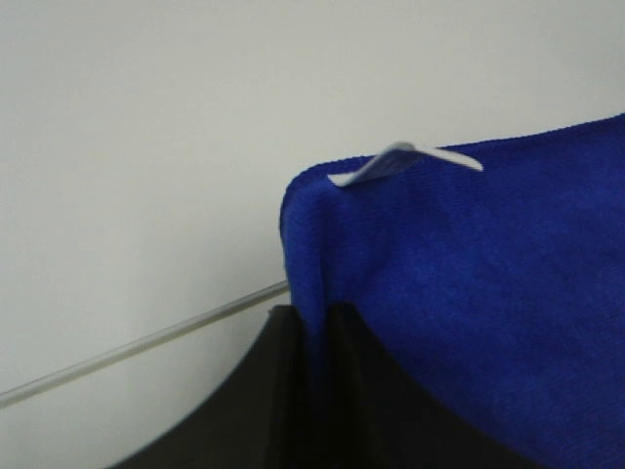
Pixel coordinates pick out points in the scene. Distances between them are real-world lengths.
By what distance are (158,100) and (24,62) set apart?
0.287 feet

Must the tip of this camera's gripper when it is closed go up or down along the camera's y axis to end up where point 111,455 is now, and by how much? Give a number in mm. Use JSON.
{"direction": "down", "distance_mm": 34}

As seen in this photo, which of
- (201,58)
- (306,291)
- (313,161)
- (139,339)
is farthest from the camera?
(201,58)

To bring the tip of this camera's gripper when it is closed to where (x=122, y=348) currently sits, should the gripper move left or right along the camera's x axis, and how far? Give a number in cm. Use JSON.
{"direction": "left", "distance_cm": 5.9}

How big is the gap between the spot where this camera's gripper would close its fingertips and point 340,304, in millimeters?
12

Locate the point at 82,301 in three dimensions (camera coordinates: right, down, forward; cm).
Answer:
(-7.7, 3.0, 16.4)

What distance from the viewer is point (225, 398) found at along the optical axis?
77mm

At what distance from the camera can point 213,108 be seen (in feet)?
0.75

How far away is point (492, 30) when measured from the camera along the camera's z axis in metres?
0.26

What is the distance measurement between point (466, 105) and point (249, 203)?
0.11 meters

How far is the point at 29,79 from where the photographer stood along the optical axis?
0.821 feet

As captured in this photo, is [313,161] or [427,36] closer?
[313,161]

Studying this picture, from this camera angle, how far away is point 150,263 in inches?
6.80

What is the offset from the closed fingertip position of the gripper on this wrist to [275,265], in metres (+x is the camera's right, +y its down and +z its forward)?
(-0.012, -0.013, 0.048)

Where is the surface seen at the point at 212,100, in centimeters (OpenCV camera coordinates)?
(-4.7, -5.4, 23.2)

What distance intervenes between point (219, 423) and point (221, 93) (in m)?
0.19

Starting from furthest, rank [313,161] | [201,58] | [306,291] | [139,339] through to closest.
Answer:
[201,58] > [313,161] > [139,339] > [306,291]

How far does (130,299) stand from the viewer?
163 mm

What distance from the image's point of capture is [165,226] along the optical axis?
184mm

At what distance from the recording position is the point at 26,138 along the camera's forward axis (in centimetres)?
22.1

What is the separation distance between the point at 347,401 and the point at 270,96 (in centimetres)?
17.0

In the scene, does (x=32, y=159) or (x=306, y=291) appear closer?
(x=306, y=291)

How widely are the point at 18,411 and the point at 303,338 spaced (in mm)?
93

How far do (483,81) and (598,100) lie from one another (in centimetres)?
5.0

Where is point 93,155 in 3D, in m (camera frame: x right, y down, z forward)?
(-0.095, -0.025, 0.212)

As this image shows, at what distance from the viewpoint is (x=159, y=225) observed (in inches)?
7.25
